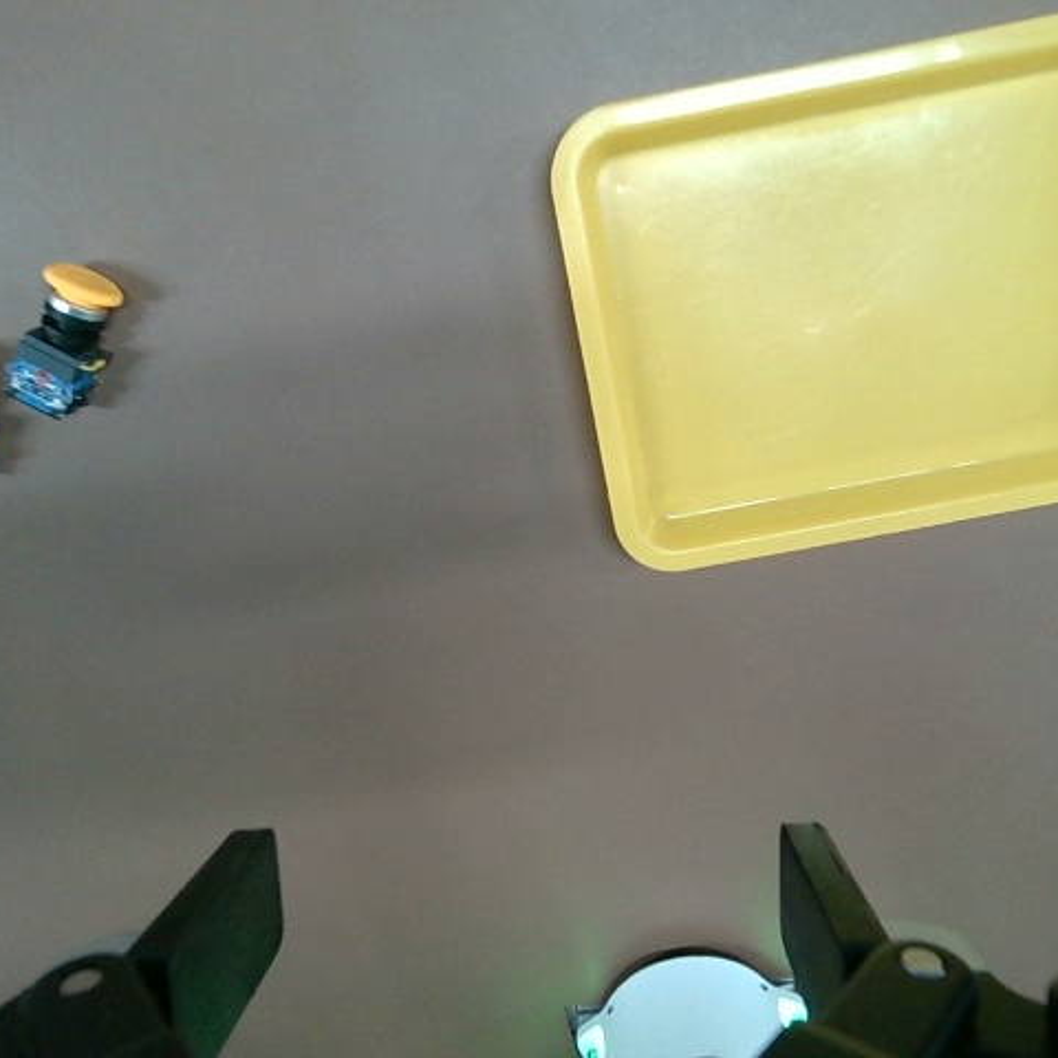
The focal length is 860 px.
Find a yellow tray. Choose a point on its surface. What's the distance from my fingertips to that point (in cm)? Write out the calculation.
Where the fingertips would meet: at (530, 843), depth ≈ 16.4 cm
Yellow tray: at (873, 281), depth ≈ 49.1 cm
Forward = object depth − fingertip depth = 49.1 − 16.4 = 32.7 cm
Right of the fingertips ≈ 17.7 cm
Down from the fingertips ≈ -20.5 cm
Total distance = √(forward² + right² + down²) = √(32.7² + 17.7² + (-20.5)²) = 42.5 cm
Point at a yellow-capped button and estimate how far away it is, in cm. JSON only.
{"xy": [84, 287], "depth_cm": 45.7}
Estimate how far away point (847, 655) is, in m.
0.580
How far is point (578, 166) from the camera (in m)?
0.440
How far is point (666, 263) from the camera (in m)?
0.485
